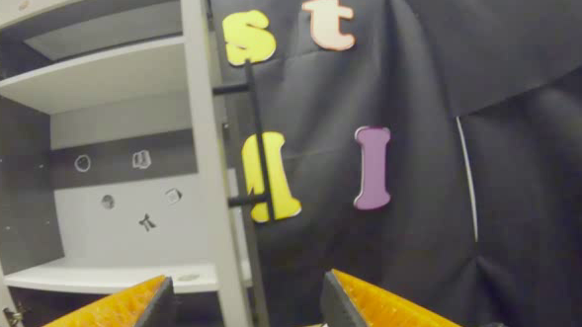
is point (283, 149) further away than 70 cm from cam yes
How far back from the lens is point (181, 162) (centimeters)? Point (181, 162) is at a depth of 71.1 cm.
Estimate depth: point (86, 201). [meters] The depth of point (86, 201) is 0.680 m.
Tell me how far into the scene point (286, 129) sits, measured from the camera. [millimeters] The z-distance from the camera to point (286, 129) is 984 mm.
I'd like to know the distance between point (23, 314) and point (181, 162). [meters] A straight line from point (23, 314) to point (181, 162) would be 0.564 m long.
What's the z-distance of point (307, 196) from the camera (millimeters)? The estimated depth of point (307, 196) from the camera is 968 mm.
